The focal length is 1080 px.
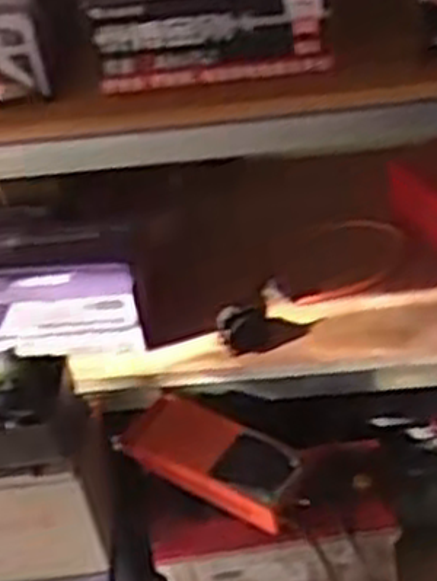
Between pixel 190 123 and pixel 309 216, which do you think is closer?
pixel 190 123

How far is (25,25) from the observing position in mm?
1324

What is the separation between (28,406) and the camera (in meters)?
1.483

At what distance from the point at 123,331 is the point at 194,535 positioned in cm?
33.5

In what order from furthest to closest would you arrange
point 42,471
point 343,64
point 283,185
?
point 283,185 → point 42,471 → point 343,64

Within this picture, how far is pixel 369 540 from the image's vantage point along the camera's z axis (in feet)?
4.918

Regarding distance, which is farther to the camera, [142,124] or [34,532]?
[34,532]

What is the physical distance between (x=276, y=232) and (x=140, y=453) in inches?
20.16

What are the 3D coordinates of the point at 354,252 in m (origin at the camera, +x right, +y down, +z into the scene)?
(0.227, -0.062, 1.814)

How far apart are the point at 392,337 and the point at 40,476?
54.3 cm

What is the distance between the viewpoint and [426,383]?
1.640m

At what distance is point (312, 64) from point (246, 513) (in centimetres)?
61.1

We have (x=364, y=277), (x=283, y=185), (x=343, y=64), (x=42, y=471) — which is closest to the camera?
(x=343, y=64)

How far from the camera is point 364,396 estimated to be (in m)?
1.671

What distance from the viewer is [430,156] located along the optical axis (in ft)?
5.373

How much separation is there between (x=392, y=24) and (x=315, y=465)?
0.625 metres

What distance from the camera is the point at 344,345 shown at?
1.597 meters

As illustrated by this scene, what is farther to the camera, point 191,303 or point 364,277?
point 191,303

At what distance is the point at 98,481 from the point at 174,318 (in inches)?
18.58

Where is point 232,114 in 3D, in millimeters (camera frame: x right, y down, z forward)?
(17, -215, 1347)

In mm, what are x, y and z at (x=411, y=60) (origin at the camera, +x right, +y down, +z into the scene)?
(241, -286, 1371)

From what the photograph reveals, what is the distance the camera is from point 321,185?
193.2cm

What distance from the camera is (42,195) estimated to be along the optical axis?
1.745m
